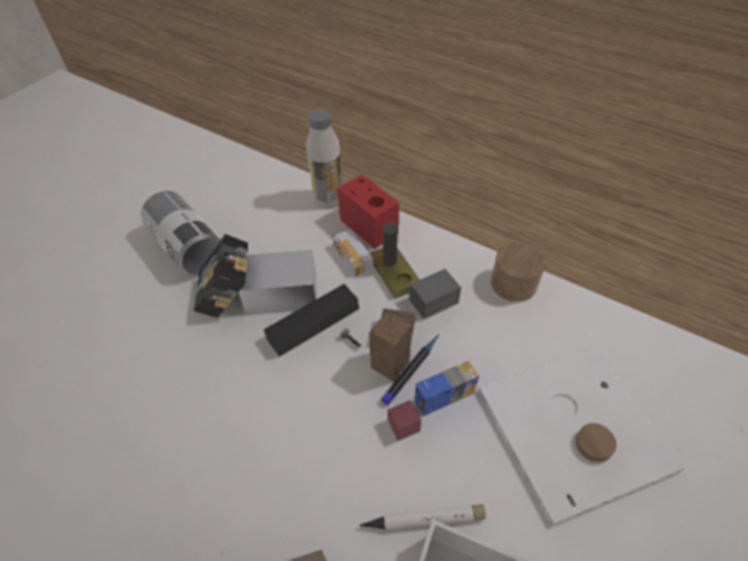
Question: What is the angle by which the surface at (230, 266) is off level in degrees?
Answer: 37°

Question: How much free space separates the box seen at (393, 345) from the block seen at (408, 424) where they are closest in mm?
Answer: 39 millimeters

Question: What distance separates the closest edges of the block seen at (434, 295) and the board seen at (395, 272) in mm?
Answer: 8 millimeters

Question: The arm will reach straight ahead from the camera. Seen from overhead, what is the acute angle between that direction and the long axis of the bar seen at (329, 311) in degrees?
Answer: 55°

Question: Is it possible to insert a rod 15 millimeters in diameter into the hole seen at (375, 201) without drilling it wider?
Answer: yes

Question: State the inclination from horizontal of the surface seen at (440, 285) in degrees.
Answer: 1°

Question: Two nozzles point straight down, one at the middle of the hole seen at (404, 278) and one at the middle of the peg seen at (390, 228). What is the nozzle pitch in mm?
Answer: 37 millimeters

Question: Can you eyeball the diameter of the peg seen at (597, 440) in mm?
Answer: 38 millimeters

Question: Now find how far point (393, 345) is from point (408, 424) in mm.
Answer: 84 millimeters

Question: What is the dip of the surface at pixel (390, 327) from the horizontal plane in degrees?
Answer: 0°

